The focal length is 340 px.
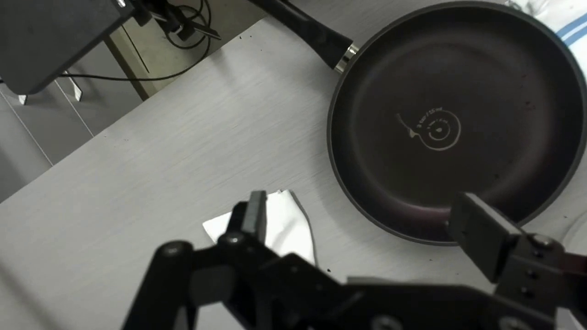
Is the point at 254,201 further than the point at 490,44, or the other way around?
the point at 490,44

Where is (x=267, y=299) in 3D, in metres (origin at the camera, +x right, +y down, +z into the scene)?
(-0.008, 0.038, 0.097)

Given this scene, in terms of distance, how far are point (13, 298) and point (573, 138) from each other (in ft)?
3.19

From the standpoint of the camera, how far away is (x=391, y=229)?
0.45 metres

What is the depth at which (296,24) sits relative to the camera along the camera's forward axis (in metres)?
0.44

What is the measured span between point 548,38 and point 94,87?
1155mm

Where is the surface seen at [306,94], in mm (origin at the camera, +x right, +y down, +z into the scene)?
(17, -106, 497)

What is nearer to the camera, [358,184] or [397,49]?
[397,49]

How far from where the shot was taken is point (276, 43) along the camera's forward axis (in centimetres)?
48.7

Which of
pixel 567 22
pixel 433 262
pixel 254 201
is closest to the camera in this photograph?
pixel 254 201

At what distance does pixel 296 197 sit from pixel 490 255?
414mm

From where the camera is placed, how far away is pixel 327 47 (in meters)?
0.44

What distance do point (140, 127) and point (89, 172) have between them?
0.13m

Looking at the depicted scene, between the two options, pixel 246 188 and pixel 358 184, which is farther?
pixel 246 188

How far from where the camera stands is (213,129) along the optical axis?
20.86 inches

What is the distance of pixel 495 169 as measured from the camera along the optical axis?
0.46m

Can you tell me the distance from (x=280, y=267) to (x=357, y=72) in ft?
1.28

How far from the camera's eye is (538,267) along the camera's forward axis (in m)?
0.10

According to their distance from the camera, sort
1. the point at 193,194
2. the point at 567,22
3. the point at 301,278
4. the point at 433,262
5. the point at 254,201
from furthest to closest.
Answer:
the point at 193,194 > the point at 433,262 > the point at 567,22 > the point at 254,201 > the point at 301,278

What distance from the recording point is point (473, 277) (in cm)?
50.2

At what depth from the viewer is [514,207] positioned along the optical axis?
433mm

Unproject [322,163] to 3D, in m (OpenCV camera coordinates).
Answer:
(0.043, -0.004, 0.518)

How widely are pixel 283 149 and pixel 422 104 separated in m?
0.21
